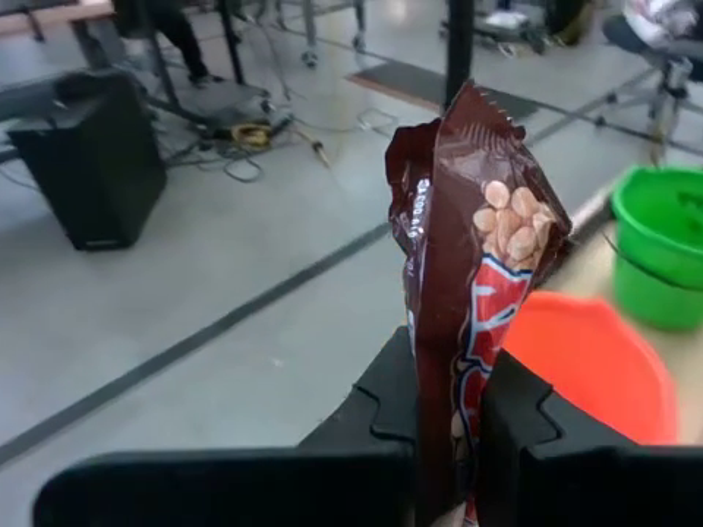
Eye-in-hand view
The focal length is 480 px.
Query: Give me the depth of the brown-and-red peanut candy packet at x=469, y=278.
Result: 0.08 m
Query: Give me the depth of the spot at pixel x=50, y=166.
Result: 1.90 m
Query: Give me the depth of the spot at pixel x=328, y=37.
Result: 4.27 m
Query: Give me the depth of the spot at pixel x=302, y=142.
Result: 2.83 m
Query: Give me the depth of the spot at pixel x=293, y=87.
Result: 3.49 m
